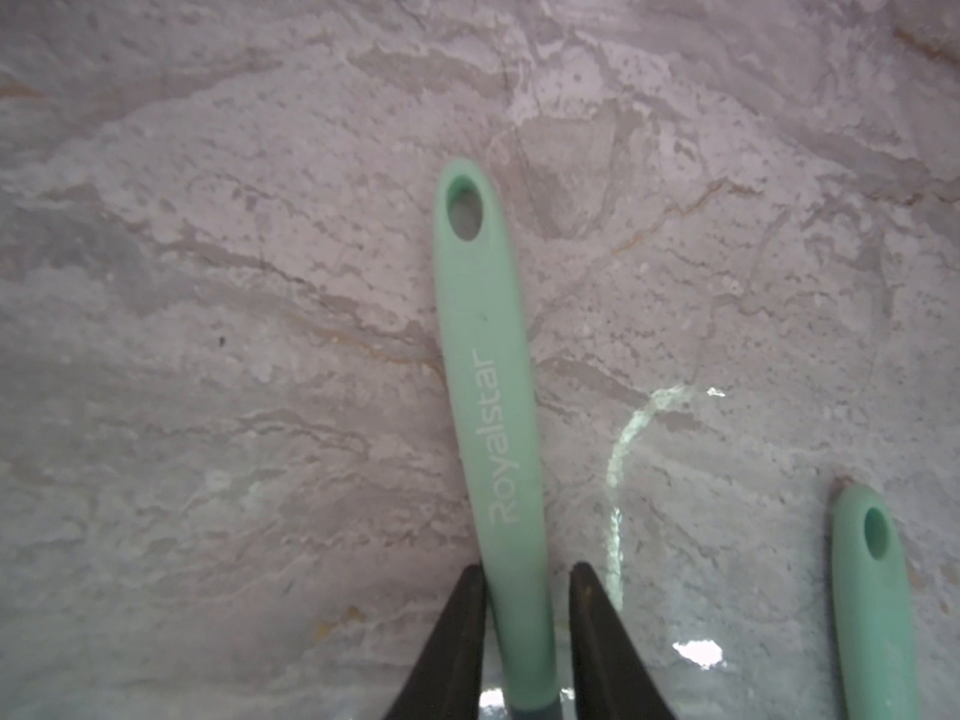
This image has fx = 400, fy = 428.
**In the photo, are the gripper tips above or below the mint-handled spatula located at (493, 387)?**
The gripper tips appear below the mint-handled spatula located at (493, 387) in the photo.

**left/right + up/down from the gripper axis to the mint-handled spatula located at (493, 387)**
It's 0.8 cm left and 4.3 cm up.

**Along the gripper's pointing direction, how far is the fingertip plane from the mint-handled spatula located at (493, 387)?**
1.2 cm in the pointing direction.

